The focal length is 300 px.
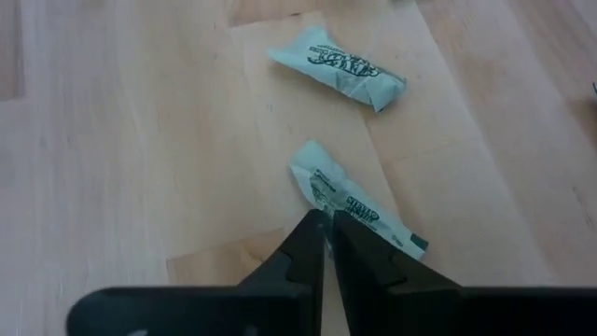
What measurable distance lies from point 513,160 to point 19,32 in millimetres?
217

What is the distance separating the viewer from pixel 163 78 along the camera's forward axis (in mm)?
127

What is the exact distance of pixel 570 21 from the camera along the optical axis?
0.472ft

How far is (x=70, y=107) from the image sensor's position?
0.122 m

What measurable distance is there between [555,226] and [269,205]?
0.111m

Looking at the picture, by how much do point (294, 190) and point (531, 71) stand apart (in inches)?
4.74

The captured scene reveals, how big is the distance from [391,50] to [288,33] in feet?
0.154

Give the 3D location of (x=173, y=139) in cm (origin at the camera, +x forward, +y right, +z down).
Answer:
(12.0, -5.1, -1.2)

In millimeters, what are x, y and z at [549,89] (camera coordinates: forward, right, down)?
(133, 111, -36)

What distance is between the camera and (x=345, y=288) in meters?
0.084

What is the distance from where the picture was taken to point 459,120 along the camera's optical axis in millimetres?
127

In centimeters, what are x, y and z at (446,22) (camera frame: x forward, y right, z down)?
(14.1, 6.8, -7.0)

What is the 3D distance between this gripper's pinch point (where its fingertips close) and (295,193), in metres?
0.017

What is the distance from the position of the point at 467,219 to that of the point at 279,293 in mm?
105

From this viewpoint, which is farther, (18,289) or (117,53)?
(117,53)

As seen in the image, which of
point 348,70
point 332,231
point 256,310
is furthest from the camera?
point 348,70

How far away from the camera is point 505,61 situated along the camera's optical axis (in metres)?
0.136

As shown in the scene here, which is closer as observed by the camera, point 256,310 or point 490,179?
point 256,310

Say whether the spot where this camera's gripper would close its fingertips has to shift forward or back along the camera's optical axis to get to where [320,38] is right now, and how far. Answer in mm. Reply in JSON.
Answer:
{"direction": "forward", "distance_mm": 24}

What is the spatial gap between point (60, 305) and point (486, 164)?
0.166m

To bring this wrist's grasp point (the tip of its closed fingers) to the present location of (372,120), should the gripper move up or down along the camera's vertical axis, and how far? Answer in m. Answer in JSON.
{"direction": "up", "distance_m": 0.040}

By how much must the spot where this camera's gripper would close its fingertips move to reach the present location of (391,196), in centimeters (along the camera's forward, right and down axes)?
(0.7, 2.5, -0.9)

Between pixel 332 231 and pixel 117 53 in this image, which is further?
pixel 117 53

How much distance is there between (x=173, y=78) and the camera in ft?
0.418

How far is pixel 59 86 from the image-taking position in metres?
0.124

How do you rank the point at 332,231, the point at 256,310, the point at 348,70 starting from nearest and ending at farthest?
the point at 256,310, the point at 332,231, the point at 348,70

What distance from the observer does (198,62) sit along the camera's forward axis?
0.426 ft
